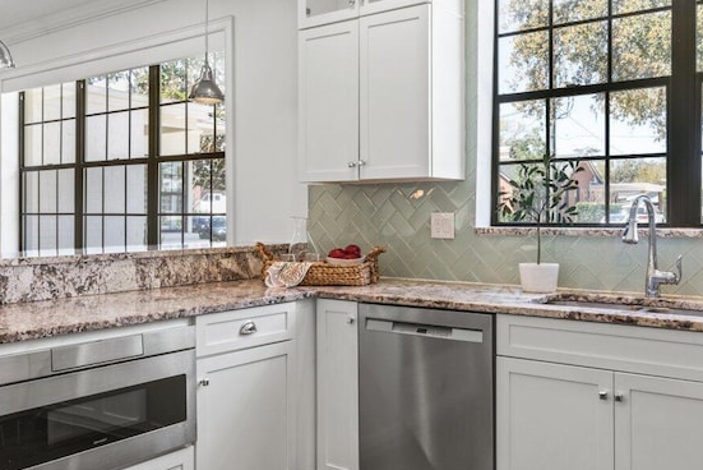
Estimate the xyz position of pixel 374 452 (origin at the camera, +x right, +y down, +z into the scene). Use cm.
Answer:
(9, 87, 269)

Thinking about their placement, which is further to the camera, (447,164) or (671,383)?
(447,164)

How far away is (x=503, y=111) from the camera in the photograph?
10.3 ft

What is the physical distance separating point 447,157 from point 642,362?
49.0 inches

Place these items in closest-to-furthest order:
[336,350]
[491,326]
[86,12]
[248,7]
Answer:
1. [491,326]
2. [336,350]
3. [248,7]
4. [86,12]

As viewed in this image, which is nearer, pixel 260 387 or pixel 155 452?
pixel 155 452

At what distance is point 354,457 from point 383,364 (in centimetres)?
43

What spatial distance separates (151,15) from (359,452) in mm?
3236

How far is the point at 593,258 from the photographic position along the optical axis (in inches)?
109

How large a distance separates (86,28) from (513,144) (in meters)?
3.52

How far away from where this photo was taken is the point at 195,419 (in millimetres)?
2313

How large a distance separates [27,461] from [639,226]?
232 cm

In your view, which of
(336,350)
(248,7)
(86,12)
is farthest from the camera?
(86,12)

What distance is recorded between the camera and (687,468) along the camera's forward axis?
6.54 feet

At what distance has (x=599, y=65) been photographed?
9.46 feet

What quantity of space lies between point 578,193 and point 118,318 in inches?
77.4

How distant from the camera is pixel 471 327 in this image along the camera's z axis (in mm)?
2413

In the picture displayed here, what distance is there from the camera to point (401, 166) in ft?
9.63

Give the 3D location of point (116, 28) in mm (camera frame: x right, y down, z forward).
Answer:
(-1658, -1455, 4770)

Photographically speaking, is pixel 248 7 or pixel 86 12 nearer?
pixel 248 7

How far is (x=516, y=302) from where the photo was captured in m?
2.44

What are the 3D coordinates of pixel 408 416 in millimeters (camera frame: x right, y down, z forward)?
(220, 696, 2574)

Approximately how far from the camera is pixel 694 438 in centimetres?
198
